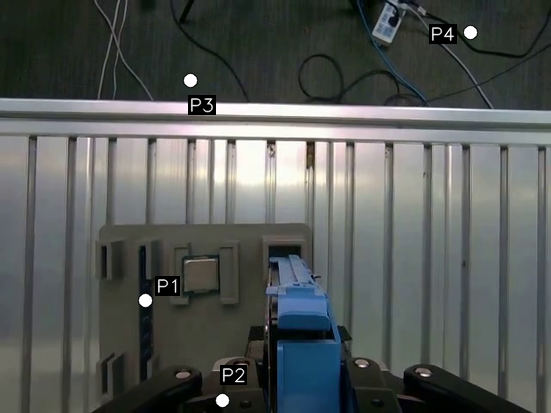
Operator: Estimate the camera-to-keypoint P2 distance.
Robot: about 9.8 cm
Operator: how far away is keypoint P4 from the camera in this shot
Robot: about 121.2 cm
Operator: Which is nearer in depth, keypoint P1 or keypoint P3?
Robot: keypoint P1
